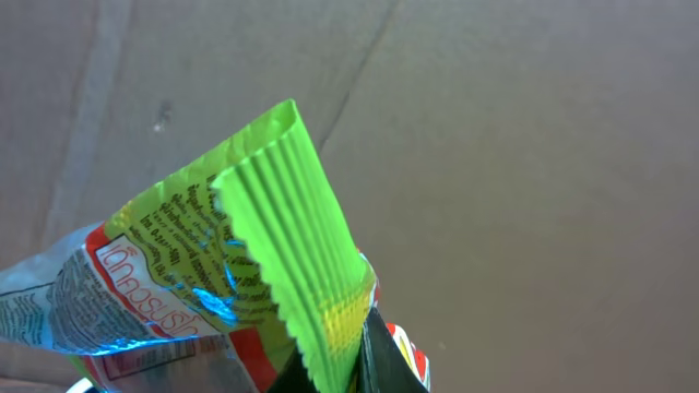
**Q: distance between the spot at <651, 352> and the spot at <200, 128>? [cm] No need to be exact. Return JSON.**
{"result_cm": 54}

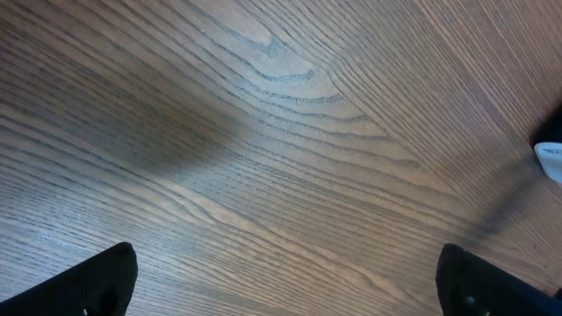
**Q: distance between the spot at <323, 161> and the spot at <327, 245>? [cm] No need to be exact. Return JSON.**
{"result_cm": 9}

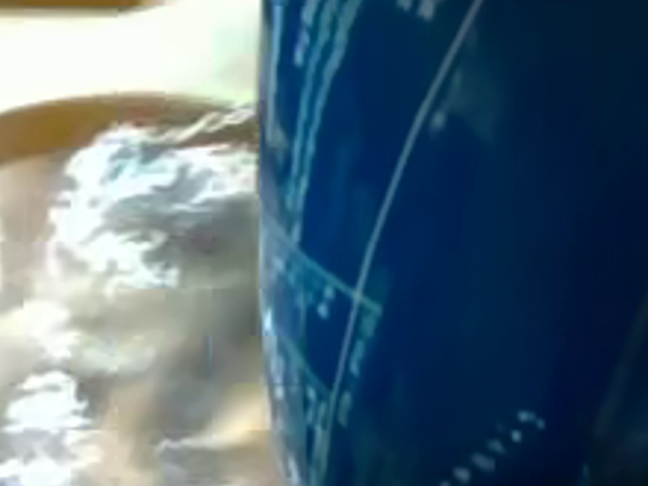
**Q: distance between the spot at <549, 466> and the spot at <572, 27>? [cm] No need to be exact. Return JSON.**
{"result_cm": 3}

